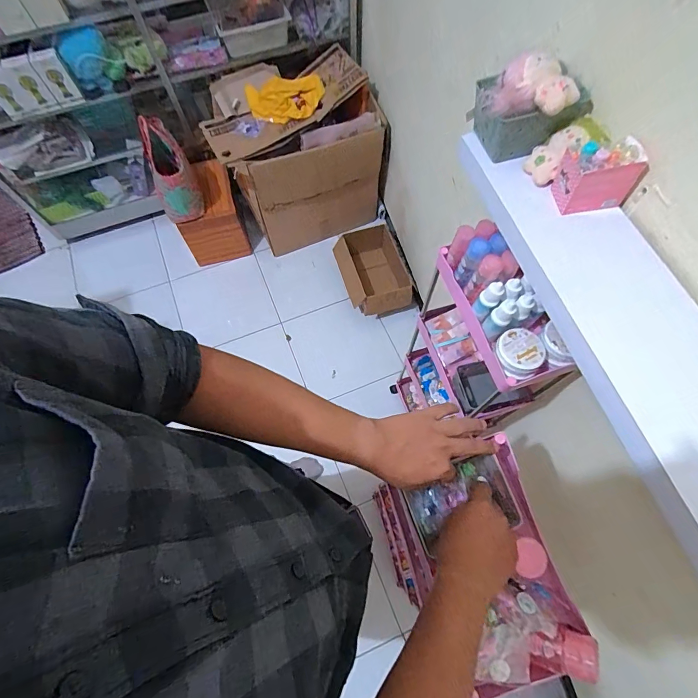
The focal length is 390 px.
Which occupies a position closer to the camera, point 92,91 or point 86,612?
point 86,612

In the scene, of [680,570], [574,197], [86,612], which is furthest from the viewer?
[680,570]

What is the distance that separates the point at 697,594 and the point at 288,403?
0.873m

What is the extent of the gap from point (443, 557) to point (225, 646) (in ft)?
0.953

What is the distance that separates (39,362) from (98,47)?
4.739 feet

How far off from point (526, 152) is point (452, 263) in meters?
0.208

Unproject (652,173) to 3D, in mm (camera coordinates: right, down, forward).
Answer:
(406, -234, 522)

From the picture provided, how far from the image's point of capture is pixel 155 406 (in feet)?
1.059

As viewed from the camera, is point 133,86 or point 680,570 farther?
point 133,86

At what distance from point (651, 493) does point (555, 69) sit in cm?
83.7

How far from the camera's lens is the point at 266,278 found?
6.163 ft

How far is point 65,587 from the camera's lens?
0.175 metres

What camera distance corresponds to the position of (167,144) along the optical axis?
134.3 cm

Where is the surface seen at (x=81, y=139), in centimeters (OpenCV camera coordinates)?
(-97.8, -76.6, 142.3)

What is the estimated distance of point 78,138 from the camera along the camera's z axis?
1420mm

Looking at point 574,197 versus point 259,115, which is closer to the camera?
point 574,197

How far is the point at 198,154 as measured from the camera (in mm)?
1665

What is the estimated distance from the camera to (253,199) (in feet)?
4.901

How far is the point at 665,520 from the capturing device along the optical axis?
0.804 metres

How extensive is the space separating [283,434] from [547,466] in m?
0.821

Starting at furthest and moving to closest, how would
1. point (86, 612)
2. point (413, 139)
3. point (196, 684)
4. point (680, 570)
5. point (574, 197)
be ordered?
point (413, 139)
point (680, 570)
point (574, 197)
point (196, 684)
point (86, 612)

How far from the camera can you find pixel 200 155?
1.668 meters

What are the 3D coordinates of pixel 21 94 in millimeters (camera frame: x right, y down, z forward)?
(-993, -772, 1181)
